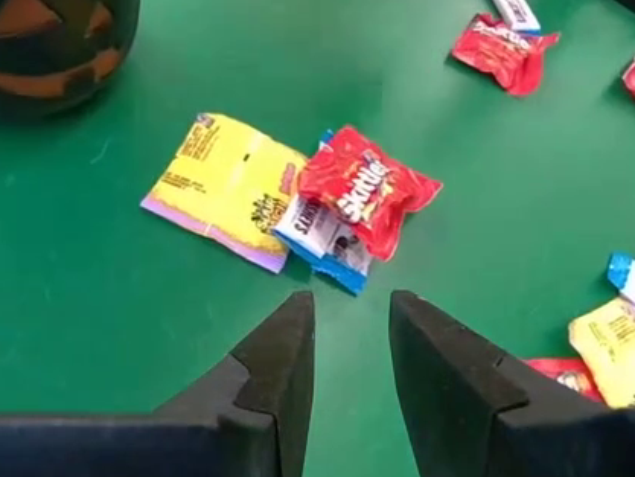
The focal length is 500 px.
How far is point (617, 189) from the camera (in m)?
0.380
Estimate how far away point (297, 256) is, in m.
0.278
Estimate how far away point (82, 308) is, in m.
0.236
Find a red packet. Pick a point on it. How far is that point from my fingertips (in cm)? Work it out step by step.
Where the fingertips would meet: at (358, 316), depth ~ 11.0 cm
Red packet: at (500, 51), depth ~ 39.9 cm
Forward = object depth - fingertip depth = 39.9 - 11.0 = 28.9 cm
Right of the fingertips ~ 14.3 cm
Down from the fingertips ~ -16.5 cm
Distance = sqrt(forward**2 + right**2 + down**2) = sqrt(28.9**2 + 14.3**2 + (-16.5)**2) = 36.2 cm
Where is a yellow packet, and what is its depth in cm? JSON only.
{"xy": [223, 192], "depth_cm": 27.6}
